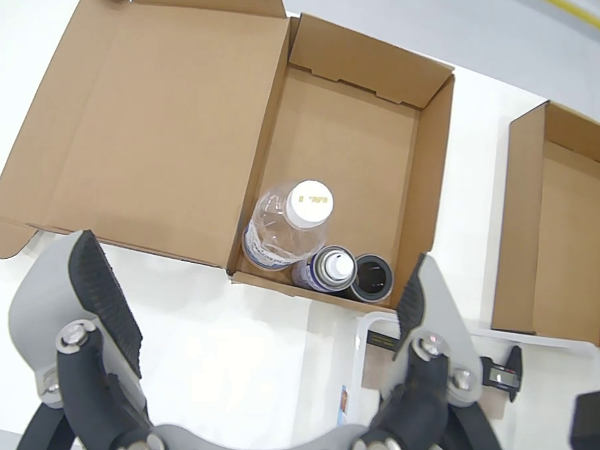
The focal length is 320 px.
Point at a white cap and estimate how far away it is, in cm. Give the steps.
Position in the image: (308, 201)
Endpoints: (309, 180), (309, 228)
Apparent size = 228 - 180 = 48 px
True size ≈ 3.3 cm
Distance from the camera = focal length * true size / apparent size = 320 * 3.3 / 48 = 22.0 cm
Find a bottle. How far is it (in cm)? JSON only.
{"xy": [288, 220], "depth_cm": 23.0}
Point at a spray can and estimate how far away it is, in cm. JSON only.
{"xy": [329, 271], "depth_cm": 29.9}
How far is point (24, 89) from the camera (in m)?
0.38
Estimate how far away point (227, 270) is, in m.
0.32
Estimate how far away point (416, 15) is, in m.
1.51
